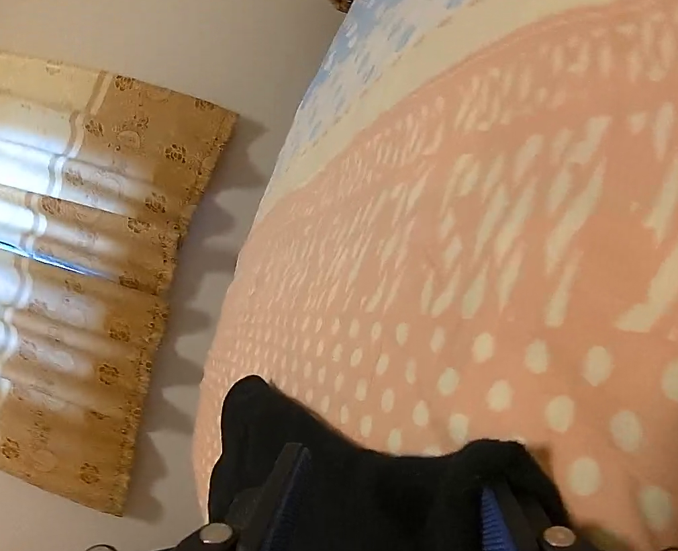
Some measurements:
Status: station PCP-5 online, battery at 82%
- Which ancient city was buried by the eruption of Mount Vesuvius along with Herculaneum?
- Pompeii
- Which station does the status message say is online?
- The station that is online is PCP-5.
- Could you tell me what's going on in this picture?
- A gripper with a piece of black fabric is in front of a peach and white patterned bedcover, with a sunlit golden-brown curtain off to the left.
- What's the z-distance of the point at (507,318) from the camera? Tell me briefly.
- 4.7 inches from the camera.
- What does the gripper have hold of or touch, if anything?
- A piece of black fabric
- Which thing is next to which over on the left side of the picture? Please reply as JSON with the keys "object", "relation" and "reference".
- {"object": "curtain", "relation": "next to", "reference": "bedcover"}
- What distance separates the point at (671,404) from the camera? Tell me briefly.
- It's 2.4 inches away.
